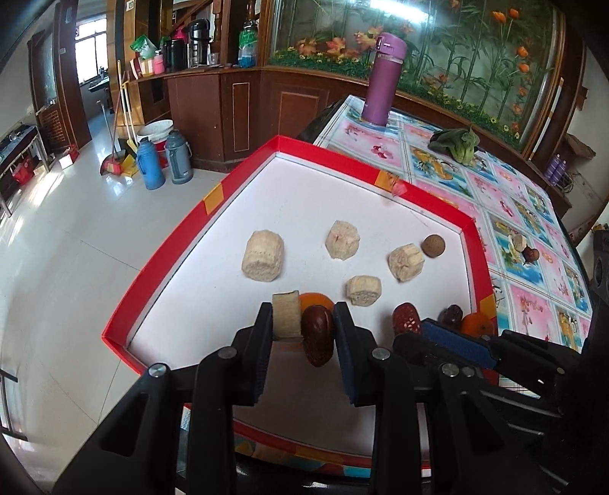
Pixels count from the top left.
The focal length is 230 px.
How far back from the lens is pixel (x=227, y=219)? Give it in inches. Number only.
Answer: 7.5
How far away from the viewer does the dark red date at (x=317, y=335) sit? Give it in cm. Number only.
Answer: 10.2
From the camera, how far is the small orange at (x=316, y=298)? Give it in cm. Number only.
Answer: 12.8
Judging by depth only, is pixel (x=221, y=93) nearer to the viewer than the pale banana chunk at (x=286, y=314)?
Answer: No.
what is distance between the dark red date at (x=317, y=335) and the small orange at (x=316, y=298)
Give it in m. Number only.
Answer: 0.029
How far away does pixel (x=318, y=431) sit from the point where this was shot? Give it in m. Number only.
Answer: 0.105
